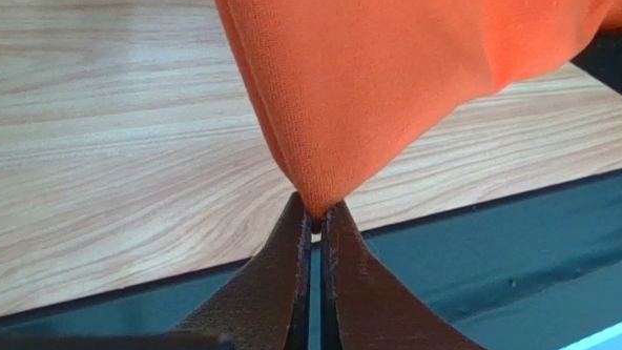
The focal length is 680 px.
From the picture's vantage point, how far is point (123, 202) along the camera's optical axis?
0.209 m

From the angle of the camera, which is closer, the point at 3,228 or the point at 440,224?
the point at 3,228

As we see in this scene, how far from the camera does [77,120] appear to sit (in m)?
0.187

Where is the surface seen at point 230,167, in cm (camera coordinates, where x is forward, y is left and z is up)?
(22.3, 2.6, 0.3)

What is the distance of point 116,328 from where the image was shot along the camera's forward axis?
0.755 feet

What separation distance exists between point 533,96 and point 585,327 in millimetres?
189

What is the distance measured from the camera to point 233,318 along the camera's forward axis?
0.080 meters

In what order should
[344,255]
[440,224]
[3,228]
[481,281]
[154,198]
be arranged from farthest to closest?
[481,281] → [440,224] → [154,198] → [3,228] → [344,255]

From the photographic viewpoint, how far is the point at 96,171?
0.650 feet

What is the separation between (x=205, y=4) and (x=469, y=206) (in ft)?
0.534

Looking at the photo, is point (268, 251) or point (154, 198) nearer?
point (268, 251)

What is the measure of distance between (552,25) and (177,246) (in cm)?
15.0

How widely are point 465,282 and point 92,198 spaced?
18.9cm

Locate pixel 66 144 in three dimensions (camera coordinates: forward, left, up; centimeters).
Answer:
(18.9, 6.7, 0.9)

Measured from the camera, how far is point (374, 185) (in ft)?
0.865

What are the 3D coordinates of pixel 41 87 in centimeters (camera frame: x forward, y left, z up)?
(17.7, 7.0, 2.3)

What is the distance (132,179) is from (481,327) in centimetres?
21.4

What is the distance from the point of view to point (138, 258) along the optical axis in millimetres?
222

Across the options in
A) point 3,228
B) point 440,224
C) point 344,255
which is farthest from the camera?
point 440,224

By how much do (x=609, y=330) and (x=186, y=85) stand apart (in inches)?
13.56

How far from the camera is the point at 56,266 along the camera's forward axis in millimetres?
208

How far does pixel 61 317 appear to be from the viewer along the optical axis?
0.218 m

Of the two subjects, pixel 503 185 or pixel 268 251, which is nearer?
pixel 268 251
